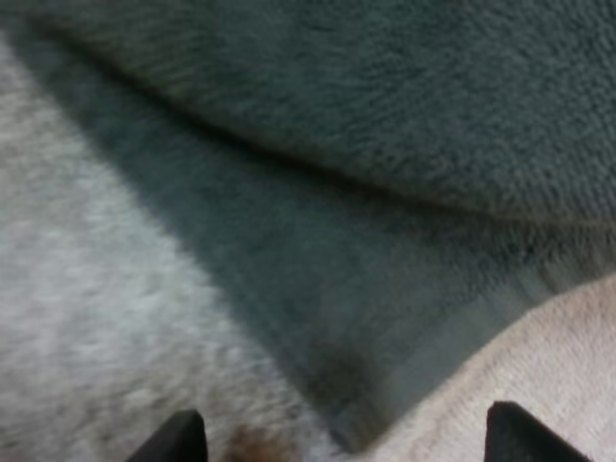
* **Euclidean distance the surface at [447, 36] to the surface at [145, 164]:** 69 millimetres.
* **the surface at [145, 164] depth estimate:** 116 millimetres.
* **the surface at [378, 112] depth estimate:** 117 millimetres.
